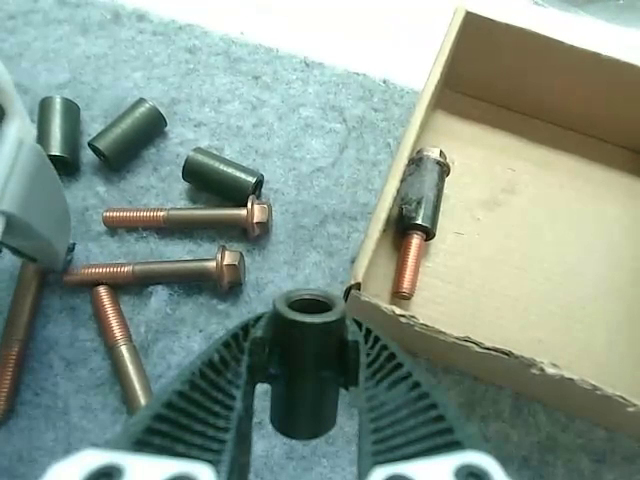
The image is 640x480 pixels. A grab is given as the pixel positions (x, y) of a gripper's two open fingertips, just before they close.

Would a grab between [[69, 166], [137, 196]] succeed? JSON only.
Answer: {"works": false, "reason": "slips"}

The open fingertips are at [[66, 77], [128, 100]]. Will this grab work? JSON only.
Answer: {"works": false, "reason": "misses"}

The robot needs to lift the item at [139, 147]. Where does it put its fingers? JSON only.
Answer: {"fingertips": [[103, 112], [184, 150]]}

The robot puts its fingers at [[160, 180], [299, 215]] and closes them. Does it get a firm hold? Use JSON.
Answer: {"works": true}

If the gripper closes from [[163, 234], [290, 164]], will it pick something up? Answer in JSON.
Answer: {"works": false, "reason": "slips"}

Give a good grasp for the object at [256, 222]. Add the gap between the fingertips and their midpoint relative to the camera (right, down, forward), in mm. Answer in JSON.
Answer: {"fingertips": [[166, 177], [285, 238]], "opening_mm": 65, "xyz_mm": [-50, -15, 209]}

